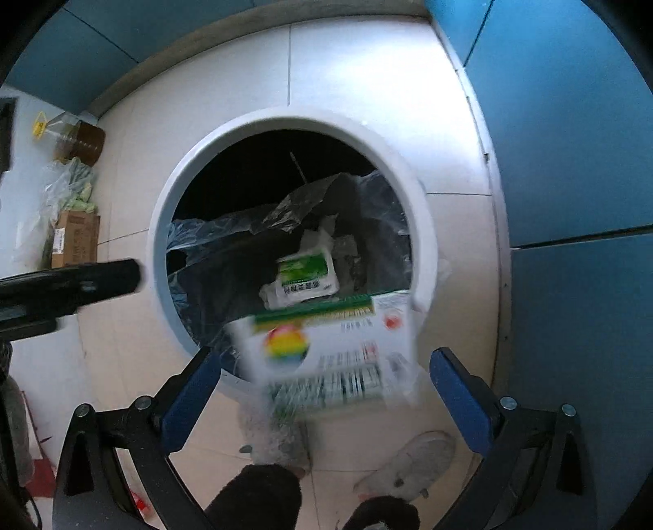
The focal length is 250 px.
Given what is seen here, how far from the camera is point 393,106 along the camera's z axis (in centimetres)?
38.9

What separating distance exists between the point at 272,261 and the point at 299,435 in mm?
338

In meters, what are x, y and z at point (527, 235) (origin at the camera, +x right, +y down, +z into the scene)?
(0.262, -0.050, 0.248)

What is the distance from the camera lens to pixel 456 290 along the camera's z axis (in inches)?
15.27

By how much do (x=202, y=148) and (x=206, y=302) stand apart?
15.3 centimetres

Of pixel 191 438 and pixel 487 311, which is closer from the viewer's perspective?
pixel 487 311

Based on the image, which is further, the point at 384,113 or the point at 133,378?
the point at 133,378

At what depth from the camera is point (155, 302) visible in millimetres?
193

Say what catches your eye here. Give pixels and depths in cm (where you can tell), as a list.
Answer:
- cardboard box [76,239]
- medicine box [335,351]
- white bin [163,228]: 19.4 cm

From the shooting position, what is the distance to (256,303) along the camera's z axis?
12.55 inches

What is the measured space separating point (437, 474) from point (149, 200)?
0.927 meters

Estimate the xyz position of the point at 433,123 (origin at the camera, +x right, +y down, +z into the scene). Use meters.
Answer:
(0.200, -0.281, 0.378)

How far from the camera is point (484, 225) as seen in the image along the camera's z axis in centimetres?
37.2

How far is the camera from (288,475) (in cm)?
35.5

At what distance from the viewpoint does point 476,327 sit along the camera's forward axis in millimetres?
383

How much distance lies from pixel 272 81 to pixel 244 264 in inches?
17.06

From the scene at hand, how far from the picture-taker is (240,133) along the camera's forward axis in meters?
0.174
